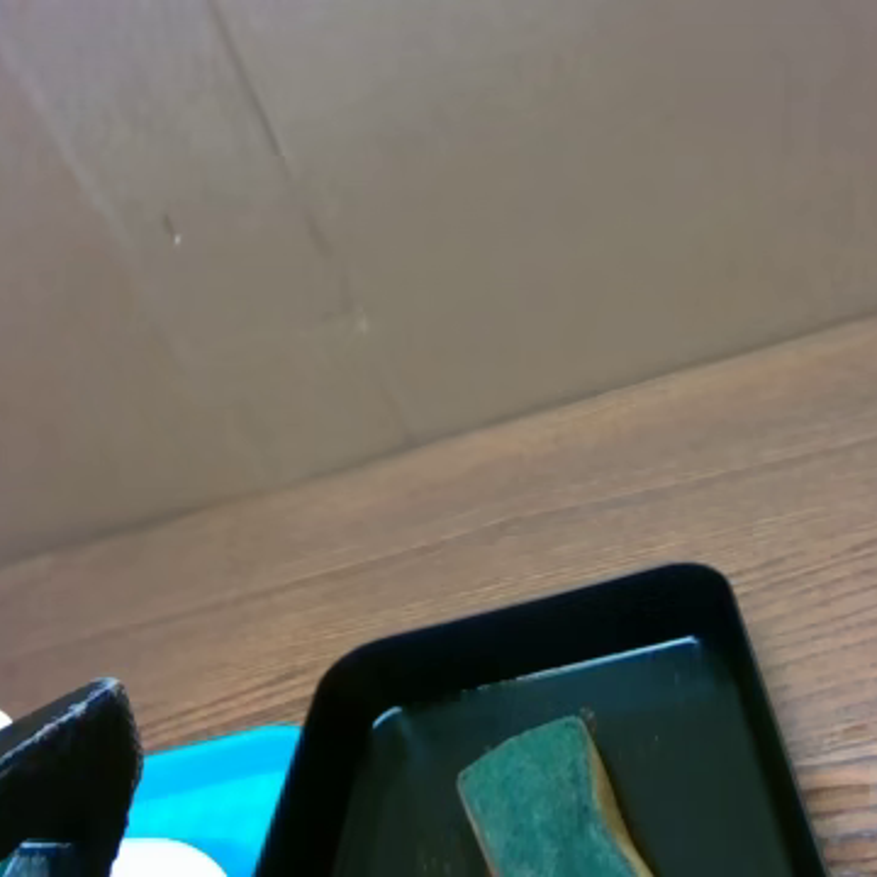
**Question:** Turn this picture through a full turn: is the black tray at (624, 654) then on the left or right of it?
**Answer:** right

**Question:** Would rotating the camera to the left push the black tray at (624, 654) further from the centre of view?
**Answer:** yes

